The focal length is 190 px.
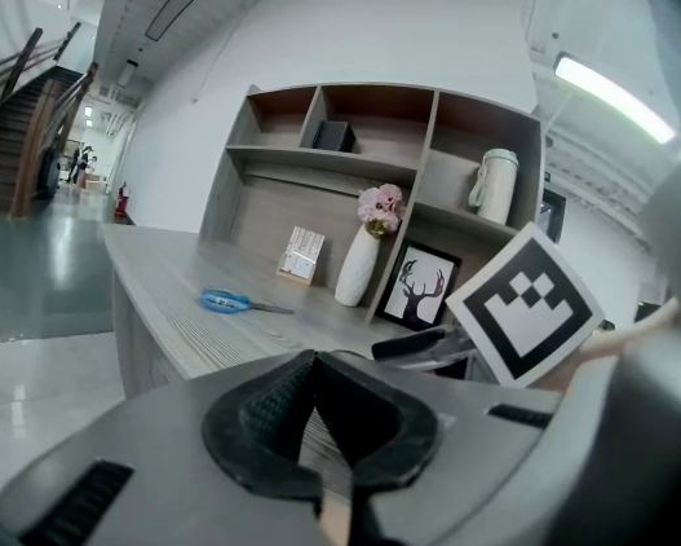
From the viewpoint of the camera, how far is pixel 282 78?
628mm

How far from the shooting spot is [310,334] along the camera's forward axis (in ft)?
0.95

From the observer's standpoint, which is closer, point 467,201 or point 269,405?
point 269,405

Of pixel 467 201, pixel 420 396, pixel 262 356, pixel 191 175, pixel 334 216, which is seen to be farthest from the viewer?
pixel 191 175

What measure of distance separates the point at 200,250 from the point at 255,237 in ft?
0.73

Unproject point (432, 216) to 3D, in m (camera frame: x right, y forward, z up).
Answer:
(0.214, 0.426, 0.126)

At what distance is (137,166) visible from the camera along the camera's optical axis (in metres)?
1.37

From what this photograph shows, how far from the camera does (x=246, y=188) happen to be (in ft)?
2.11

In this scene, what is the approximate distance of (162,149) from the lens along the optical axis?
1.09 metres

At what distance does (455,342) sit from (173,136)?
6.630 ft

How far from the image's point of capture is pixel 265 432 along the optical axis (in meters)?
0.06

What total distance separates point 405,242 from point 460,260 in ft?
0.48

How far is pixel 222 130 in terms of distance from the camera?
30.68 inches

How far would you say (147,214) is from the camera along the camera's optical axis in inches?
46.18

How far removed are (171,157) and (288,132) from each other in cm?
126.7

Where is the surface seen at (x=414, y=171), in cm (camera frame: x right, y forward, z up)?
(15.7, 36.5, 20.5)

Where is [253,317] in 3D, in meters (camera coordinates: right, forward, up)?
(-0.126, 0.267, -0.068)

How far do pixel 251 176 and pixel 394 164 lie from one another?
542 mm

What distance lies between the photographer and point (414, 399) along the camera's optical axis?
6.2 centimetres

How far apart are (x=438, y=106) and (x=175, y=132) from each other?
1.86 meters

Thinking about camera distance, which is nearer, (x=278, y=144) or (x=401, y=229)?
(x=401, y=229)

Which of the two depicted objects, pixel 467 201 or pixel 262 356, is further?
pixel 467 201

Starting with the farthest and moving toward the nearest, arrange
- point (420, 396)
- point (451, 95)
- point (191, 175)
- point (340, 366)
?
point (191, 175)
point (451, 95)
point (340, 366)
point (420, 396)
